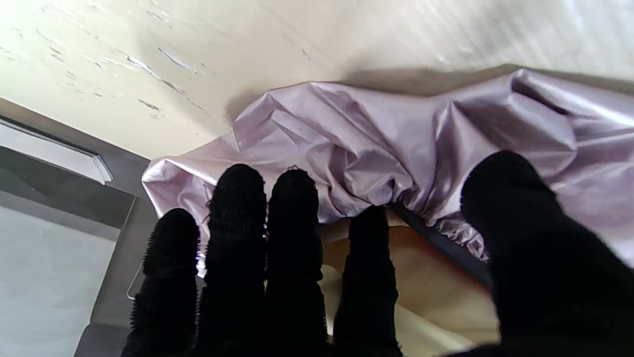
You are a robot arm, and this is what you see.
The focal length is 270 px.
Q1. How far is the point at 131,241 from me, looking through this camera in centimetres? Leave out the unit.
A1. 45.5

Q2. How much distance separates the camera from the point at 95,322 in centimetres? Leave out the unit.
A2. 42.1

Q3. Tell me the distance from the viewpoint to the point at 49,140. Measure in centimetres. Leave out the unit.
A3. 39.1

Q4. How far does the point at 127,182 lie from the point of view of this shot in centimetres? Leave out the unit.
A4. 45.1

